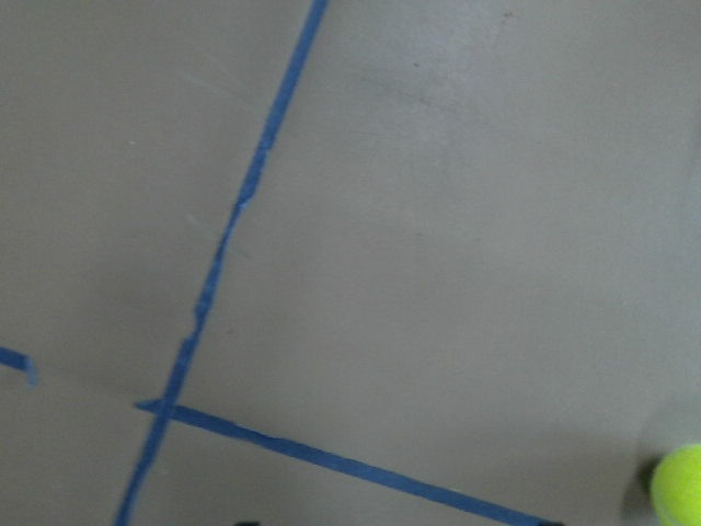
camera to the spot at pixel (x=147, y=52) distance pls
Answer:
approx. 33.6 cm
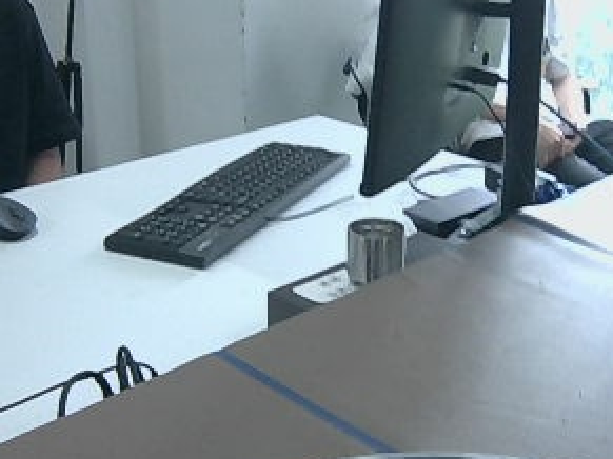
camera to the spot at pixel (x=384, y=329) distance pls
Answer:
approx. 80.7 cm
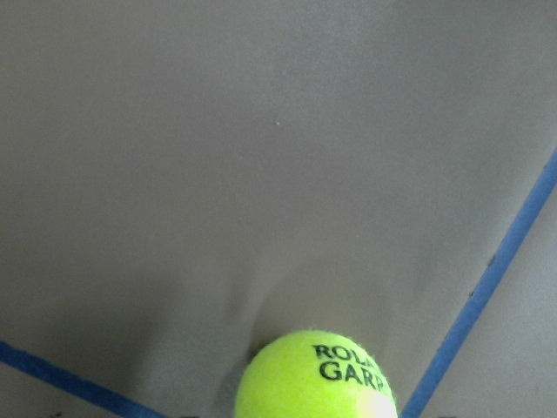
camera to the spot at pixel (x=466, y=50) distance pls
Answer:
approx. 20.0 cm
